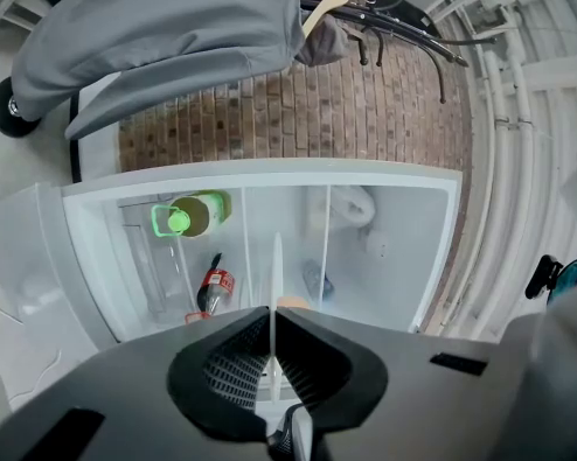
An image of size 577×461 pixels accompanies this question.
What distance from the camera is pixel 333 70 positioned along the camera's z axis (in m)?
0.641

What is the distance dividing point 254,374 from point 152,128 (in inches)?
38.18

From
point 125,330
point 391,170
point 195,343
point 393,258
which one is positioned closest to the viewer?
point 195,343

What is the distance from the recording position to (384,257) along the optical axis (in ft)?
1.675

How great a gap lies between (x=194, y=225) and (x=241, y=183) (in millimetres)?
160

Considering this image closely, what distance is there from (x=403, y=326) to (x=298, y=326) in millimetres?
520

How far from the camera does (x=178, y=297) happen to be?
0.425 metres

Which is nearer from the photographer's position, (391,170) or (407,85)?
(391,170)

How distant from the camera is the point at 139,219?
33.3cm

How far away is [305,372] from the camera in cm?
7.6

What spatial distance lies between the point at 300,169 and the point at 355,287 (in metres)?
0.566

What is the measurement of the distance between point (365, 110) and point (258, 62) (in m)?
0.666

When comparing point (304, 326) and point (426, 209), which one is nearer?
point (304, 326)

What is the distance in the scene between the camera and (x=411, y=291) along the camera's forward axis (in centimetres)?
40.7

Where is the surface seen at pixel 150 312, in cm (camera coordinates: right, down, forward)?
(-40.6, 25.2, 41.2)

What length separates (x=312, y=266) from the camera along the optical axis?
679 millimetres

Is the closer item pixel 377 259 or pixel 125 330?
pixel 125 330

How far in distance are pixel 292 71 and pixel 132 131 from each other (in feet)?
2.655

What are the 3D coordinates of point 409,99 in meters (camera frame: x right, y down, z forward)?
(0.670, -0.693, 0.722)

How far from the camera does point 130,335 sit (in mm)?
316

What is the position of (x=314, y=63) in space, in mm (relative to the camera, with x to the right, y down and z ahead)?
(76, -421, 341)

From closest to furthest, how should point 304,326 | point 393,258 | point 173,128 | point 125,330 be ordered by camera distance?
point 304,326, point 125,330, point 393,258, point 173,128

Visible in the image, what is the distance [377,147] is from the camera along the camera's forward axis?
30.70 inches
